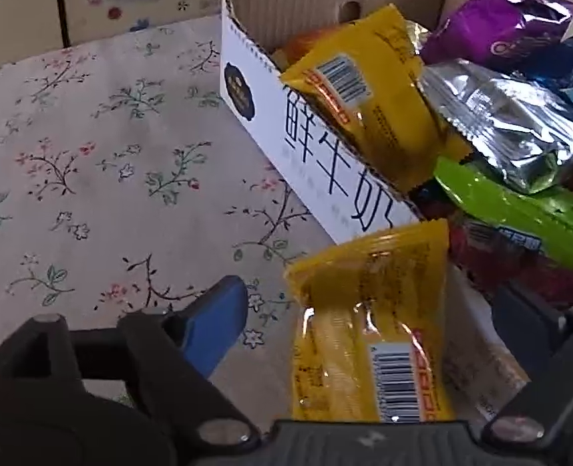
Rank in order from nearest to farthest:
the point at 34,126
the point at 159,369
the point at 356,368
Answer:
the point at 159,369 < the point at 356,368 < the point at 34,126

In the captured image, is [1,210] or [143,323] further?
[1,210]

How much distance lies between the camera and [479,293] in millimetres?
159

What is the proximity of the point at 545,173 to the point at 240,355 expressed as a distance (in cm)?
14.3

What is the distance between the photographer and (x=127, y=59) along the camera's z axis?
0.35 meters

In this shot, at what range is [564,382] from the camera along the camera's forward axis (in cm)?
6.6

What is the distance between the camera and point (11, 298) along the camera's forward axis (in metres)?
0.21

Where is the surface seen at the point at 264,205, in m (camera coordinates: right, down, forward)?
(-0.012, -0.014, 0.262)

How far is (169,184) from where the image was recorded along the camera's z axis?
26.6 cm

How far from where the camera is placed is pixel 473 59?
0.24 m

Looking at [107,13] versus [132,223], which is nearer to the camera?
[132,223]

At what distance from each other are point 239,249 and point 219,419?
0.17m

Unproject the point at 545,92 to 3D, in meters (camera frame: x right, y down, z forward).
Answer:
(0.119, -0.063, 0.201)

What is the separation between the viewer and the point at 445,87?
0.609 feet

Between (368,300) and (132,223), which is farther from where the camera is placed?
(132,223)

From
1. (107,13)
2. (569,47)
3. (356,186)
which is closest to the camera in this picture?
(356,186)

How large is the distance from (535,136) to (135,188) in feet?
0.66

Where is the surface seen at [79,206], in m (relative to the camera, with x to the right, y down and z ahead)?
(-0.112, -0.011, 0.252)

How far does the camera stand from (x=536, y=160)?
0.17m

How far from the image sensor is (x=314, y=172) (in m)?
0.23

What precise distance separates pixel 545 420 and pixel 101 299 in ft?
0.65

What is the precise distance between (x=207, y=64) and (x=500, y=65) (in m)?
0.21

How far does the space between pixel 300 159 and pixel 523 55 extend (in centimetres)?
13.7
